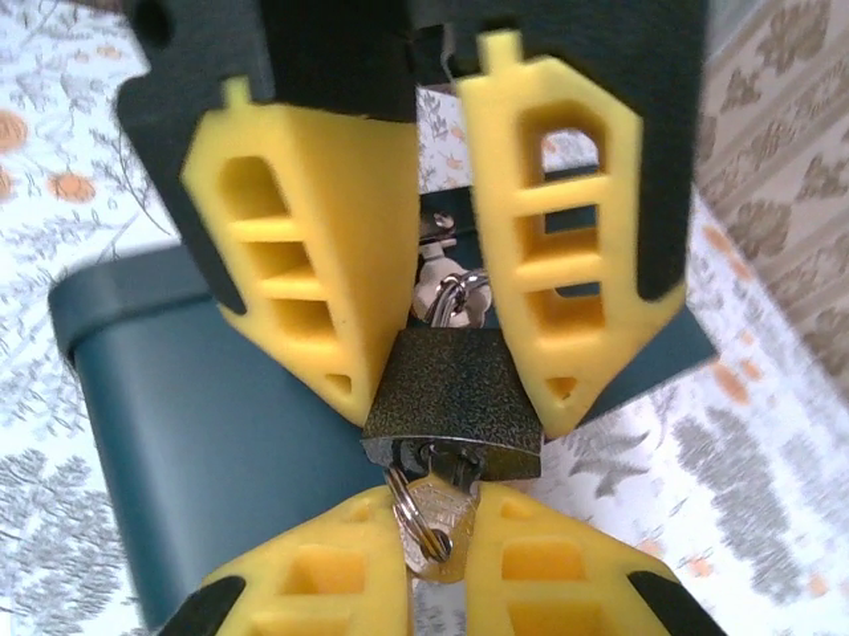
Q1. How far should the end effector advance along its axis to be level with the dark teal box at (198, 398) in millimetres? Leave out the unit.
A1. 19

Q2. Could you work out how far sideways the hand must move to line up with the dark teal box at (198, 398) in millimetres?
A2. 48 left

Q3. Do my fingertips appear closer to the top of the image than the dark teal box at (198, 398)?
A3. no

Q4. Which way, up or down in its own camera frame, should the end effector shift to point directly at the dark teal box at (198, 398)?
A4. up

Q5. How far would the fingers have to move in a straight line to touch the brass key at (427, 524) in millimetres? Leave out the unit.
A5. 12

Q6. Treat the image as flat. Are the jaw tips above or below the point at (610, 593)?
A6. above

